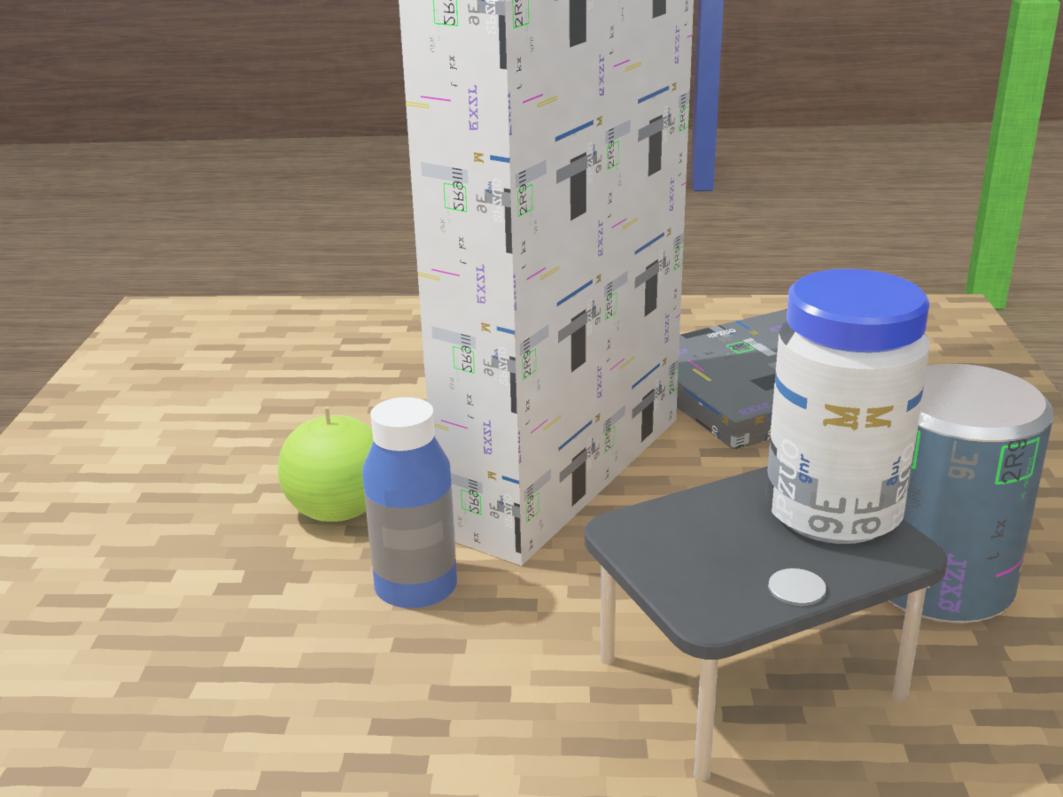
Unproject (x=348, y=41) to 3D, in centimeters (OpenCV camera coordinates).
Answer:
(-56.5, -110.3, 363.3)

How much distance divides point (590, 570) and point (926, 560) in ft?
0.615

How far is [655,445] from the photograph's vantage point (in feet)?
2.424

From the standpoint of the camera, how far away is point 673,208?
2.251 ft

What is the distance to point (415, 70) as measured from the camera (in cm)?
53.3

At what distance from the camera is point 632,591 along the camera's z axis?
0.485 metres

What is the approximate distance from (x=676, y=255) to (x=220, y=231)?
246.4cm

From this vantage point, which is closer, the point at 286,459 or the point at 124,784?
the point at 124,784

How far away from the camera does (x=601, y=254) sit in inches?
24.50

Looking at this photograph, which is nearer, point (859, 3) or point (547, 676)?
point (547, 676)

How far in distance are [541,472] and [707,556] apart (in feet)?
0.466

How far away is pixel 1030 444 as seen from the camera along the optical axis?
0.531 metres

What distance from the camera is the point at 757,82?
3.704 meters

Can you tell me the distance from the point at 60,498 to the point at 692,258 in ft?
7.177

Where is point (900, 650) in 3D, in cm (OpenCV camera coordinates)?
(16.3, 11.1, 52.0)

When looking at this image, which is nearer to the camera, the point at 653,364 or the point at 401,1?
the point at 401,1

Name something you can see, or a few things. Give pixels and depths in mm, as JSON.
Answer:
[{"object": "bottle", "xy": [409, 506], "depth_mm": 570}, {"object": "jar", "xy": [847, 404], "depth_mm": 470}]

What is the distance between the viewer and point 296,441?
647 millimetres
